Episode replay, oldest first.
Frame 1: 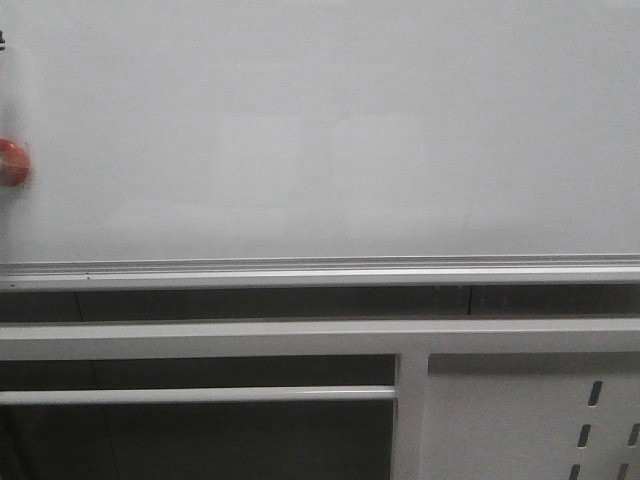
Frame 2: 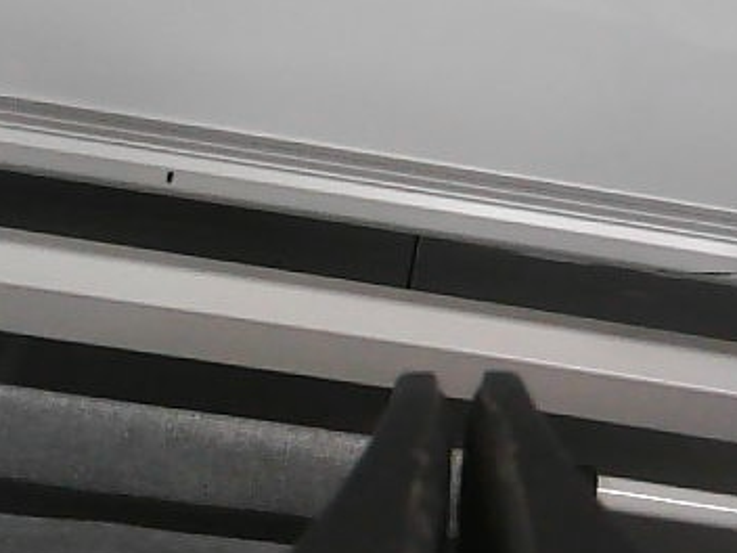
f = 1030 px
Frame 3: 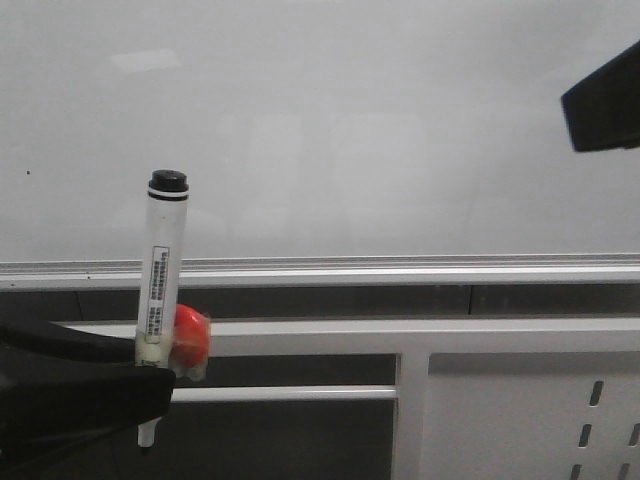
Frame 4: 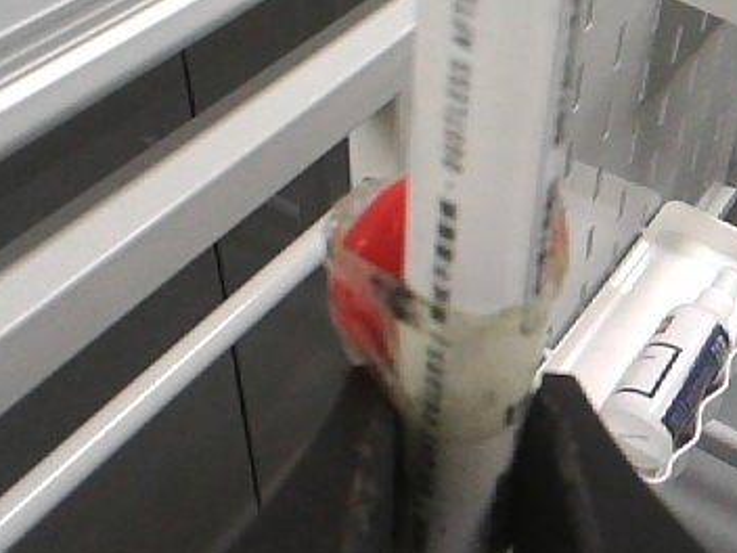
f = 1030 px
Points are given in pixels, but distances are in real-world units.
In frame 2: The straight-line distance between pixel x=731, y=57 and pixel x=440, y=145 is 0.070 meters.
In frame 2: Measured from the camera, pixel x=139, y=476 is 0.287 meters away.
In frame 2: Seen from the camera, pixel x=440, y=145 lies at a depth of 0.243 meters.
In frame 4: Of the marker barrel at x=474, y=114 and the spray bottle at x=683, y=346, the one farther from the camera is the spray bottle.
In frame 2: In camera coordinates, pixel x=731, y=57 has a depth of 0.215 meters.
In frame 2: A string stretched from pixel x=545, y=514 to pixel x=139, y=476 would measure 0.216 meters.
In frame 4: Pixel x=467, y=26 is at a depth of 0.087 meters.
